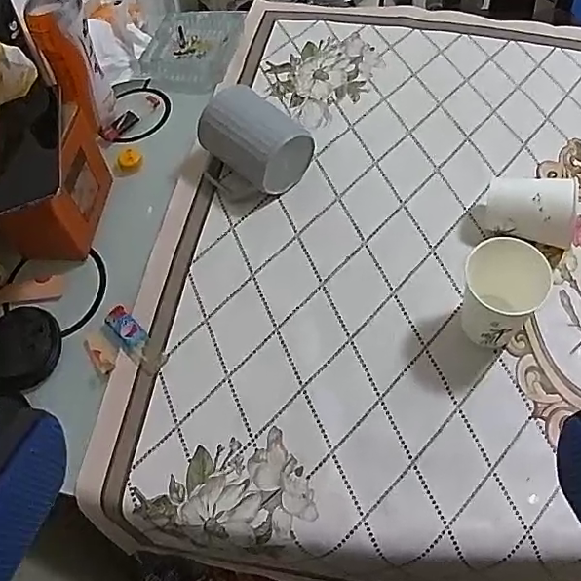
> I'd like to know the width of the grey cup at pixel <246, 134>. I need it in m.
Close to 0.080 metres.
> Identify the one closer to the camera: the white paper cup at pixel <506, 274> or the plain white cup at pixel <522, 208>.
The white paper cup is nearer the lens.
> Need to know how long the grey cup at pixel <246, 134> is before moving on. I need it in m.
Around 0.123 metres, longest side.
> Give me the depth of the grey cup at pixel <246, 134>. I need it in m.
Looks like 0.591 metres.
